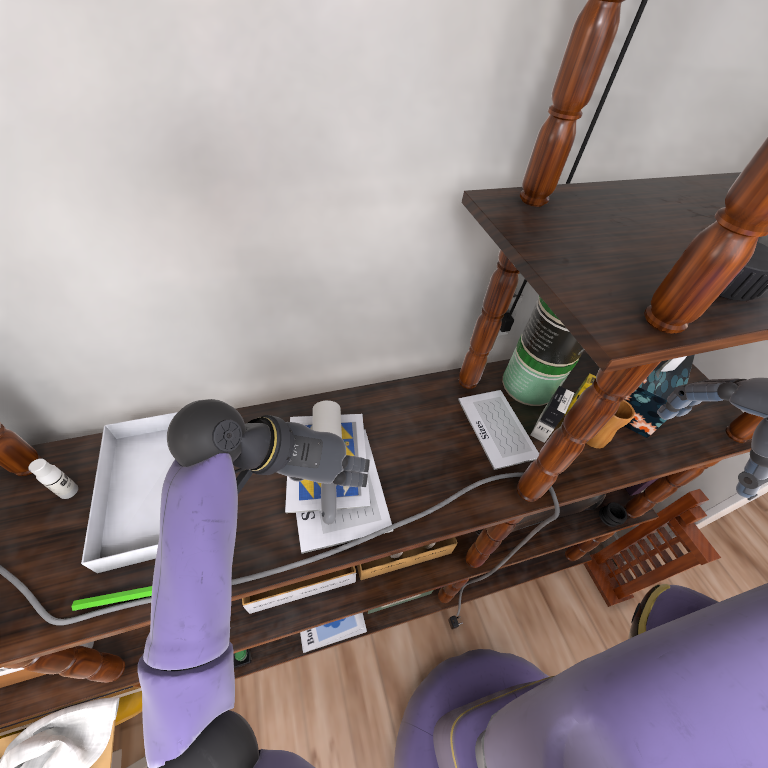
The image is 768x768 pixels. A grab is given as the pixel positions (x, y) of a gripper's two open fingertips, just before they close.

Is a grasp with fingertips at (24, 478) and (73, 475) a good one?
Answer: Yes

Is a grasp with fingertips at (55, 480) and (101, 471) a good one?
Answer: No

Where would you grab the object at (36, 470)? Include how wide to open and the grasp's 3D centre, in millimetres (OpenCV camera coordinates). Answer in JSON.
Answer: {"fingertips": [[33, 487], [65, 463]], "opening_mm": 48, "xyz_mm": [-516, 141, 619]}

